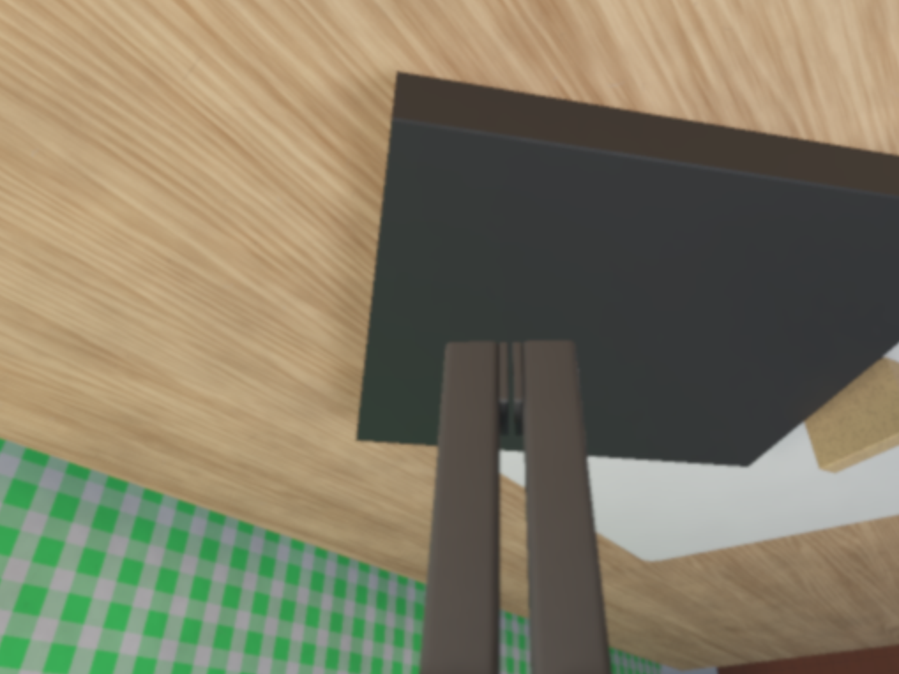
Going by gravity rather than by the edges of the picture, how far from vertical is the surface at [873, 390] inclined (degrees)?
Approximately 0 deg
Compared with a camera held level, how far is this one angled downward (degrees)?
Approximately 34 deg
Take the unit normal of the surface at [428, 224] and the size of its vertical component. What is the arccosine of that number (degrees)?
Approximately 0 deg
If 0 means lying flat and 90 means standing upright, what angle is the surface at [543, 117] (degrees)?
Approximately 90 deg
